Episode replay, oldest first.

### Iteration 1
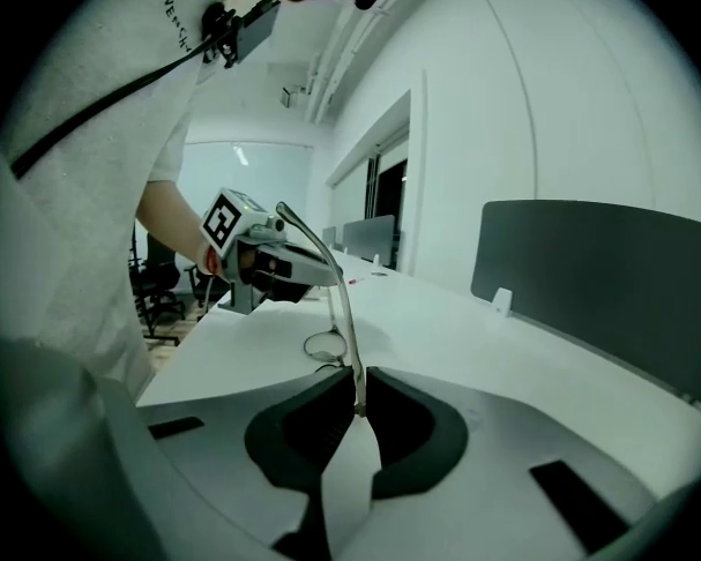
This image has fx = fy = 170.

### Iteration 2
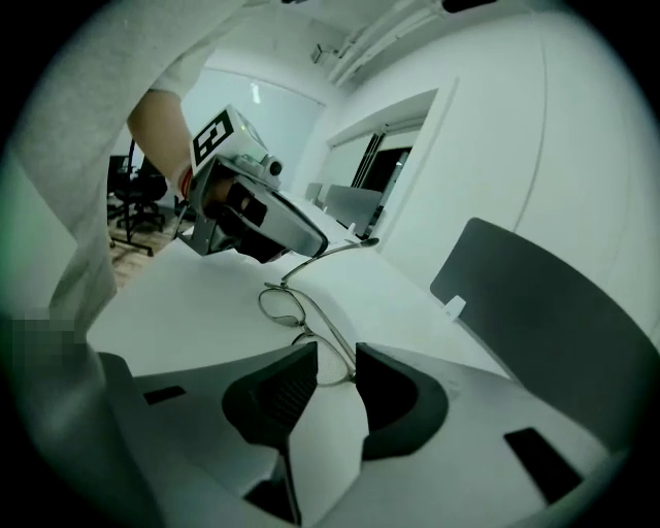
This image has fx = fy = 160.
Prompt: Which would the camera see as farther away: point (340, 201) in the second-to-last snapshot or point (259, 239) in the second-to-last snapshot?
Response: Point (340, 201) in the second-to-last snapshot, it's more distant.

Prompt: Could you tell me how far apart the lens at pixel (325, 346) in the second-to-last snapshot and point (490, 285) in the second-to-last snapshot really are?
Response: My estimate is 394mm.

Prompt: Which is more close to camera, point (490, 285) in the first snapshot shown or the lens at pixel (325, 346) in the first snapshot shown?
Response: Pretty sure it's the lens at pixel (325, 346) in the first snapshot shown.

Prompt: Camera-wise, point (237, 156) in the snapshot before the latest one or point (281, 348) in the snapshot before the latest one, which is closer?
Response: Point (281, 348) in the snapshot before the latest one is closest.

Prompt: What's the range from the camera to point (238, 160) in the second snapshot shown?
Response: Somewhere near 127mm.

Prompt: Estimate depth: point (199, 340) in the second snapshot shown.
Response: Somewhere near 98mm.

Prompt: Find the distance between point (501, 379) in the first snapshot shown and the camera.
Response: 145mm, roughly.

